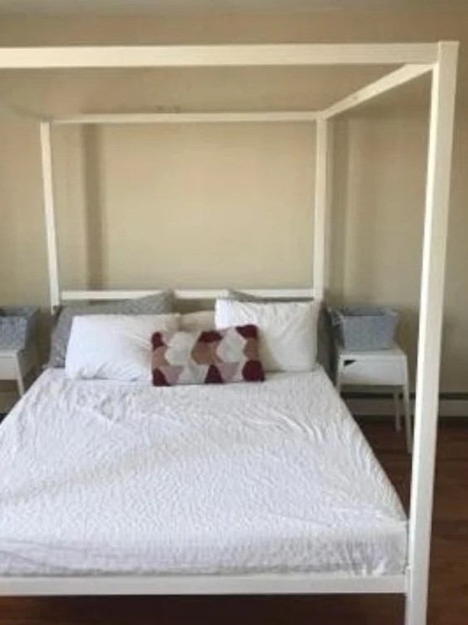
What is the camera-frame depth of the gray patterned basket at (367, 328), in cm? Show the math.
Edges: (331, 326), (397, 326)
True span across the line of sight ~ 34.0 cm
Span in pixels = 397 - 331 = 66 px
Focal length ~ 710 px
Distance = focal length * true span / span in pixels = 710 * 34.0 / 66 = 365.8 cm
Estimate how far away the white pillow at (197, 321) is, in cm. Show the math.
Edges: (180, 321), (214, 320)
True span across the line of sight ~ 17.9 cm
Span in pixels = sqrt((214 - 180)**2 + (321 - 320)**2) = 34 px
Distance = focal length * true span / span in pixels = 710 * 17.9 / 34 = 373.8 cm
